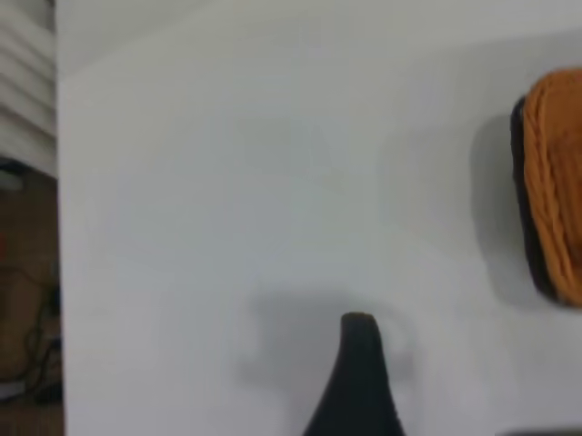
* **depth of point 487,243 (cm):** 56.0
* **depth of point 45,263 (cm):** 181.7
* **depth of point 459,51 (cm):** 59.4
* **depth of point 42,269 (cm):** 181.5
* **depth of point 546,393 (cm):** 53.3
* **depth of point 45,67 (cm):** 65.0
